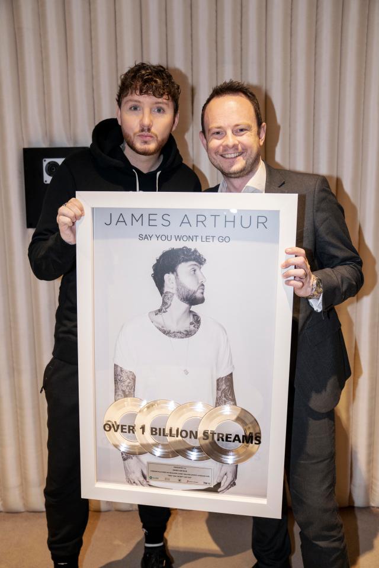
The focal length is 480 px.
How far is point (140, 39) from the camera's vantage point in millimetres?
1962

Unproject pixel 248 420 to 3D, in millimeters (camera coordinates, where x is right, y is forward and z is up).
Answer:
(164, 1326, -382)

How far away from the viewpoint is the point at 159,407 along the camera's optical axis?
1354mm

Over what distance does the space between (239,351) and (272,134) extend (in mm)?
1118

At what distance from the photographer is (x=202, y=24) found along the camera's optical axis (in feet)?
6.36

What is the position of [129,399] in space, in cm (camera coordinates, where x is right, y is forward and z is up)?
(-17, 137, -33)

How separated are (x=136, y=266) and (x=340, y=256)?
59cm

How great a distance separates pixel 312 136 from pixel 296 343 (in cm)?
103

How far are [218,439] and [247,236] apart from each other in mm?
573

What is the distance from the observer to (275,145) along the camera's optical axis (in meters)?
2.04

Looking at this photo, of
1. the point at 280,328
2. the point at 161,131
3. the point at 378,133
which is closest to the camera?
the point at 280,328

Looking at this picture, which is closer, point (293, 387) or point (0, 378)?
point (293, 387)

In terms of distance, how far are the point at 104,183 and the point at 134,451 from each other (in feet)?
2.79

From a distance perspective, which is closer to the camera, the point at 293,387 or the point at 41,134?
the point at 293,387

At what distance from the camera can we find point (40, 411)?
2.22 m

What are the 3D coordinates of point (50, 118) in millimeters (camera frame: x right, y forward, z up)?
(-588, 2006, 697)

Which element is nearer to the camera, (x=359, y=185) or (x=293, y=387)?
(x=293, y=387)

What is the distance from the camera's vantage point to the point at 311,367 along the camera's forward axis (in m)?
1.42

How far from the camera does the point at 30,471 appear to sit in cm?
224

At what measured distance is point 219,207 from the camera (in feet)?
4.02

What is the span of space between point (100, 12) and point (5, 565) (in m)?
2.26

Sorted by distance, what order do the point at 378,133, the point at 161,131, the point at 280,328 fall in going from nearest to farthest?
the point at 280,328 < the point at 161,131 < the point at 378,133

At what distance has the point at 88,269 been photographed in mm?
1313
